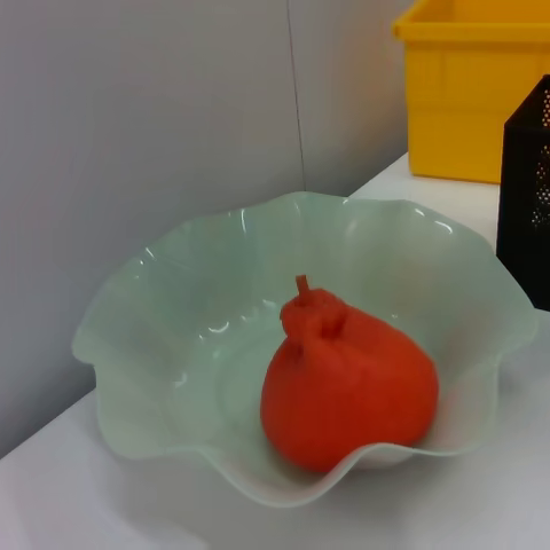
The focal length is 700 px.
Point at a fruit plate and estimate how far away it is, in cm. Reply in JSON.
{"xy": [179, 335], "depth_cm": 38.7}
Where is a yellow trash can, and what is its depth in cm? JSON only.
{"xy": [477, 54], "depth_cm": 45.3}
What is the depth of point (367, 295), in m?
0.406
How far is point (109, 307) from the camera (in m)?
0.359
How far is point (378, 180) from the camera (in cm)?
54.1
